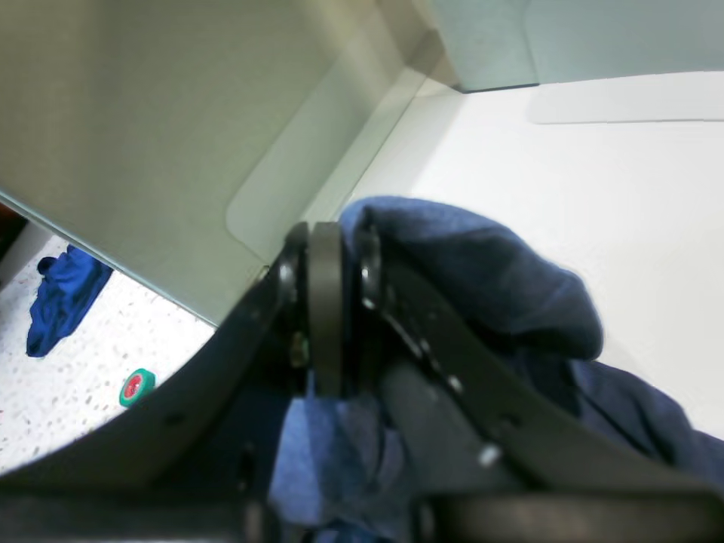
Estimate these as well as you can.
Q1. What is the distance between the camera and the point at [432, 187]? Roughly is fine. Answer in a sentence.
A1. Its depth is about 46 centimeters.

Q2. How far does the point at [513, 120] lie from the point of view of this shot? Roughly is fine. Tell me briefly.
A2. 45 centimeters, roughly.

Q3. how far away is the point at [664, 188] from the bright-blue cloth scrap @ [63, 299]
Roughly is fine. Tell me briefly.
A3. 90 centimeters or so.

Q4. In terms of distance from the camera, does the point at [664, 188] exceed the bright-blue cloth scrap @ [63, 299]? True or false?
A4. false

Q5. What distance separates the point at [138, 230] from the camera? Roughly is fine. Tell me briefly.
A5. 41 centimeters.

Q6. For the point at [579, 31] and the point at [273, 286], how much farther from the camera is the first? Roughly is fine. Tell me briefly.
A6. 27 centimeters behind.

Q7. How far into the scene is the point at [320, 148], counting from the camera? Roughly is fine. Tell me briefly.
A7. 53 centimeters from the camera.

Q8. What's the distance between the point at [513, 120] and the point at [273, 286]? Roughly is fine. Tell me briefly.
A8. Estimated: 44 centimeters.

